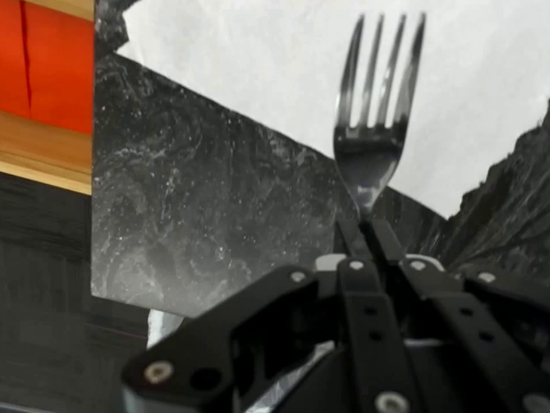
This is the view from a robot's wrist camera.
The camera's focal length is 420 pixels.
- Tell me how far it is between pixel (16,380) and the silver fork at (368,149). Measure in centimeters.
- 271.5 cm
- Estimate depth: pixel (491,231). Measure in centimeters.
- 30.9 cm
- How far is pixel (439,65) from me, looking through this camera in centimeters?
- 24.1 cm
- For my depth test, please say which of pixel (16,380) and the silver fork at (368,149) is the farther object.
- pixel (16,380)
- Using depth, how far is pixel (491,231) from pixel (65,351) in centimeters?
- 223.7 cm
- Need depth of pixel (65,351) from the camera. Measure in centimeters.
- 207.8 cm
